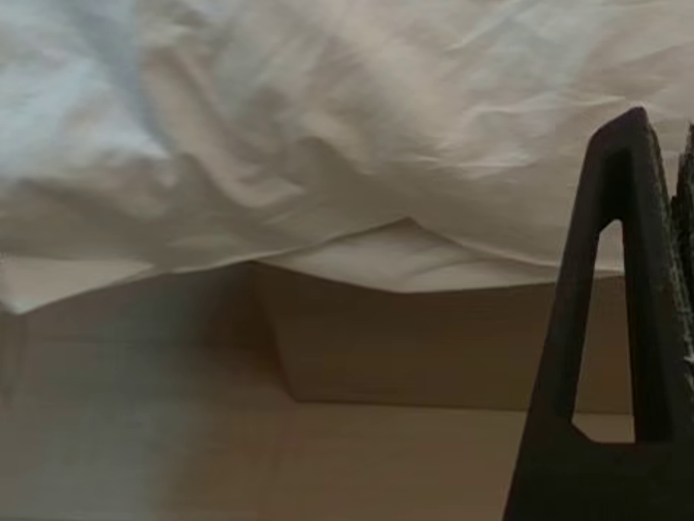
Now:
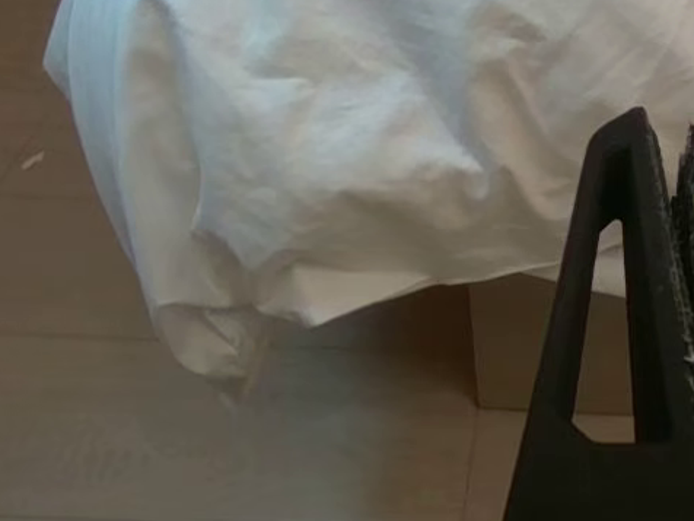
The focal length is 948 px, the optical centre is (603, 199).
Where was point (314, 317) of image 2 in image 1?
[18, 306]
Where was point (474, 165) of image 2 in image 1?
[160, 152]
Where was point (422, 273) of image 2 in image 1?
[143, 262]
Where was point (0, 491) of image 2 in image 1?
out of view
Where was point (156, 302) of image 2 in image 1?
out of view
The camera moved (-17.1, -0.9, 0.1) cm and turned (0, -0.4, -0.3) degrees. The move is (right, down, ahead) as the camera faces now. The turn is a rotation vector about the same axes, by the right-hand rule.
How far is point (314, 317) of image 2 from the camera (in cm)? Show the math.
Match in image 1: (18, 306)
Lens distortion: small
With the camera's turn undone = (18, 306) rotated by (0, 0.4, 0.3) degrees = (27, 303)
Shift in x = 27 - 314 = -287 px
Pixels from centre = 27 - 603 = -576 px
Depth = (focal length × move right - pixels from centre × move ahead) / shift = (948 × (-17.1) - (-576) × 0.1) / (-287) = (-16210.8 - (-57.6)) / (-287) = -16153.2 / (-287) = 56.3 cm
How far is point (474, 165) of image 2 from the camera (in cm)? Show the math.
Match in image 1: (160, 152)
Lens distortion: small
With the camera's turn undone = (160, 152) rotated by (0, 0.4, 0.3) degrees = (168, 150)
Shift in x = 168 - 474 = -306 px
Pixels from centre = 168 - 603 = -435 px
Depth = (focal length × move right - pixels from centre × move ahead) / shift = (948 × (-17.1) - (-435) × 0.1) / (-306) = (-16210.8 - (-43.5)) / (-306) = -16167.3 / (-306) = 52.8 cm
